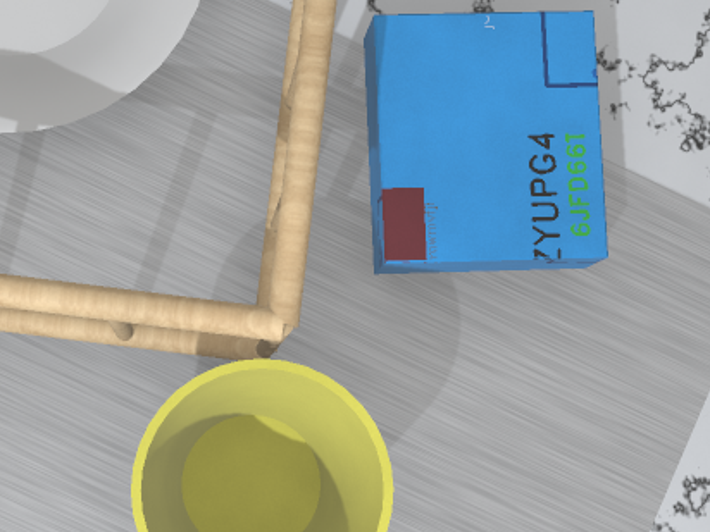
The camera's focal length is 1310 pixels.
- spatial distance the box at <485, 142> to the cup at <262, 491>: 146 mm
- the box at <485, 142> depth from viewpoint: 468 mm
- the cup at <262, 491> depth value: 465 mm
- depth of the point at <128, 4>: 480 mm
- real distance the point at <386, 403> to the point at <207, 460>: 69 mm
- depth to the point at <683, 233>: 503 mm
